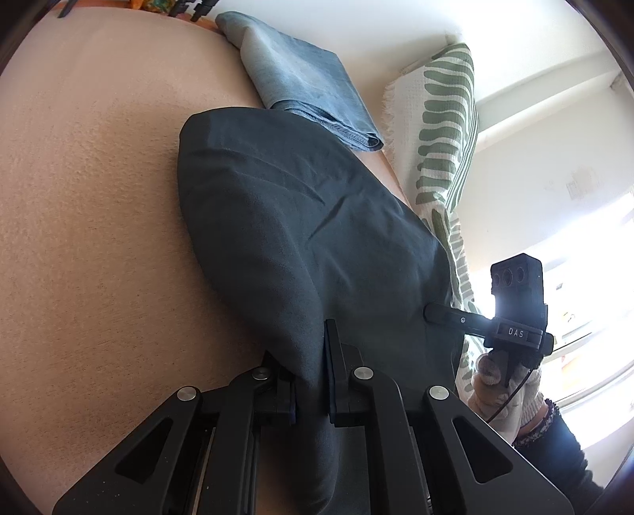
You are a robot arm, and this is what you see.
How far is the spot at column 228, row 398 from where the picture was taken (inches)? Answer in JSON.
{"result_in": 2.5}
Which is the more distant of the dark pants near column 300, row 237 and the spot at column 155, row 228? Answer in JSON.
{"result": "dark pants near column 300, row 237"}
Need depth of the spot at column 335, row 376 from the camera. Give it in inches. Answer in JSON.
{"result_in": 3.2}
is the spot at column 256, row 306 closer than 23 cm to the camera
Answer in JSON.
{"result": true}
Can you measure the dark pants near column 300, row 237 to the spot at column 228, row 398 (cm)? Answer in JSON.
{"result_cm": 8.8}
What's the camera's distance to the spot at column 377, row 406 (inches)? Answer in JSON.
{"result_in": 2.4}
